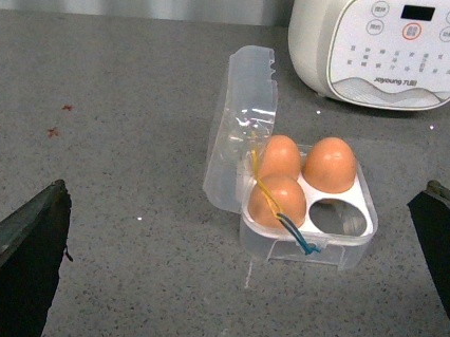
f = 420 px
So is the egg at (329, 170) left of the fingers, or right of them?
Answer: right
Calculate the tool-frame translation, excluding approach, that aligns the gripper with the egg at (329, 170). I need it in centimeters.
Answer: right: 8.7 centimeters; down: 13.3 centimeters
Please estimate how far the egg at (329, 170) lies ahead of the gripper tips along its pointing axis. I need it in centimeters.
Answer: approx. 17.7 centimeters
